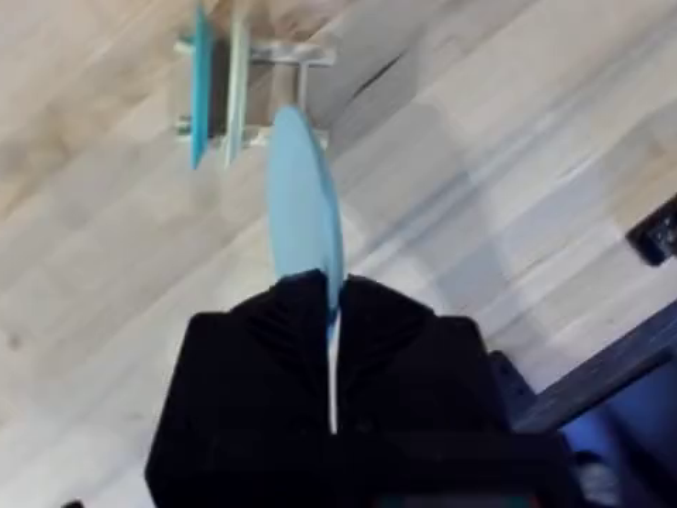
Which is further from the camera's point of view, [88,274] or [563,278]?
[563,278]

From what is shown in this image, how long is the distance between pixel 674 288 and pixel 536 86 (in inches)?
9.61

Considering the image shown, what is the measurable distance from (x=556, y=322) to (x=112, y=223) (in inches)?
16.73

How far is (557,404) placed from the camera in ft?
5.366

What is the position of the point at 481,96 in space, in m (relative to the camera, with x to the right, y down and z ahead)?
(0.122, -0.135, 0.443)

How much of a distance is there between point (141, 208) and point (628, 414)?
1.713m

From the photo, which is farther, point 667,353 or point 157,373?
point 667,353

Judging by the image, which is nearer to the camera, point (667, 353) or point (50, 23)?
point (50, 23)

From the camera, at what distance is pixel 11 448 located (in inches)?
19.72

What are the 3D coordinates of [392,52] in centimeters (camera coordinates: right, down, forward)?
(4.5, -16.7, 42.7)

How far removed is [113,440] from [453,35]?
491mm

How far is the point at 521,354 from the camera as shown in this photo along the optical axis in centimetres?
51.5

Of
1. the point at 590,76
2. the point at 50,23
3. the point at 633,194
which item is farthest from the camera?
the point at 633,194

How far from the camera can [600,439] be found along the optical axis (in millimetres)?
1666

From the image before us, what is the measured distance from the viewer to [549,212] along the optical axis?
47.7 centimetres

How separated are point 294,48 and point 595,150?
280 mm

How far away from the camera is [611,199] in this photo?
0.478 m

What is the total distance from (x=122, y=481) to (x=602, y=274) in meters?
0.517

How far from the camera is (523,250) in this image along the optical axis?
485mm

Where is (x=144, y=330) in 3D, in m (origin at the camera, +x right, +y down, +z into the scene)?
(-0.181, 0.072, 0.478)

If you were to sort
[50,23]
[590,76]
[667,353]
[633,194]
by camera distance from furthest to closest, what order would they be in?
1. [667,353]
2. [633,194]
3. [590,76]
4. [50,23]

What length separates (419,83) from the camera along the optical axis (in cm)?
43.6

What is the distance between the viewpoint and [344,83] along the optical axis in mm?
431
